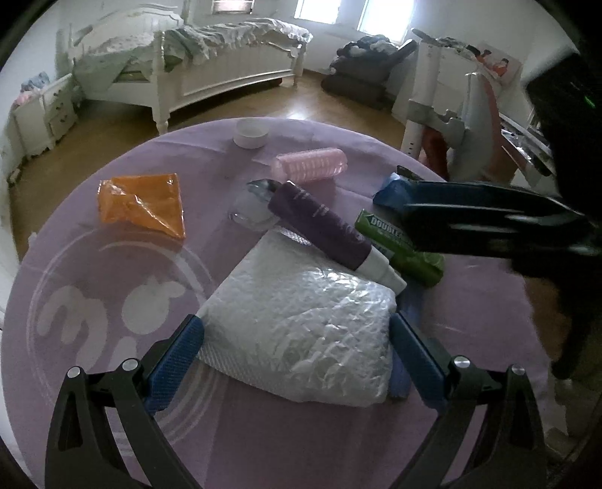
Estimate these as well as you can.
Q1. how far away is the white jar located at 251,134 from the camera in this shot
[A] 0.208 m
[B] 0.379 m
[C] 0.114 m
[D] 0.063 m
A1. A

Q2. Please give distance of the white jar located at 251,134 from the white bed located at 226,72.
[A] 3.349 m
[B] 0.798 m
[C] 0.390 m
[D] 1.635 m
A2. D

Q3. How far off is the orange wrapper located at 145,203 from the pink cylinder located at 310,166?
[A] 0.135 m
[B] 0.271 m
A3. A

